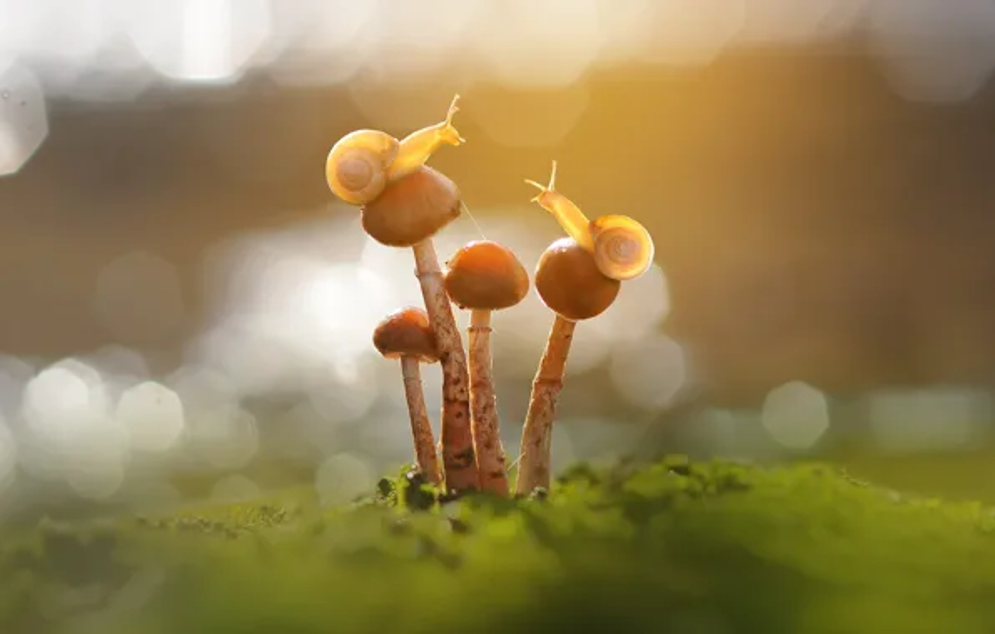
Q1. Planning a pinch grasp on the cluster of mushrooms near (479, 292): how wide is it? Write numbers in words.
A1. Five centimetres

Q2. Need to know how long the tall thin mushroom near (413, 222) is before moving on. Write numbers in words.
A2. Six centimetres

Q3. Estimate the physical length of the mushroom near (573, 301) from the picture. Write numbers in words.
A3. Five centimetres

Q4. Give me the depth of the mushroom stem near (453, 376). Write numbers in words.
A4. Twenty-six centimetres

